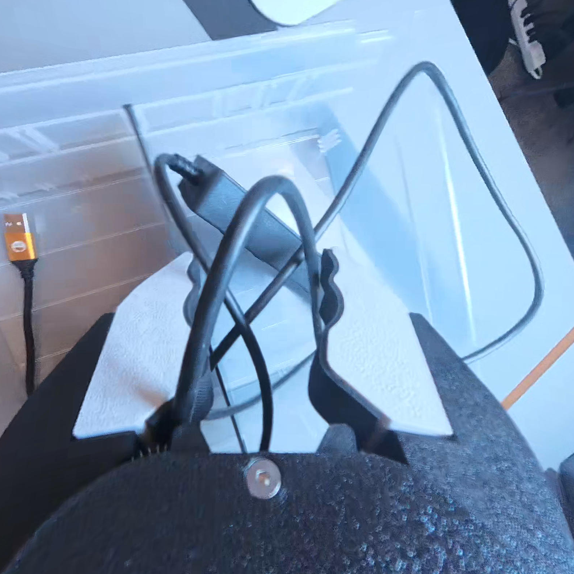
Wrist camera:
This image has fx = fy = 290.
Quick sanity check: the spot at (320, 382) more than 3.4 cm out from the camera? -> yes
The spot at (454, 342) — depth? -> 30.9 cm
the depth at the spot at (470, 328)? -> 31.2 cm
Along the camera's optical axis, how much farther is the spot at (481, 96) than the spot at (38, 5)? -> 11.1 cm
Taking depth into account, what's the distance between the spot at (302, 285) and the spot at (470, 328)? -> 19.4 cm
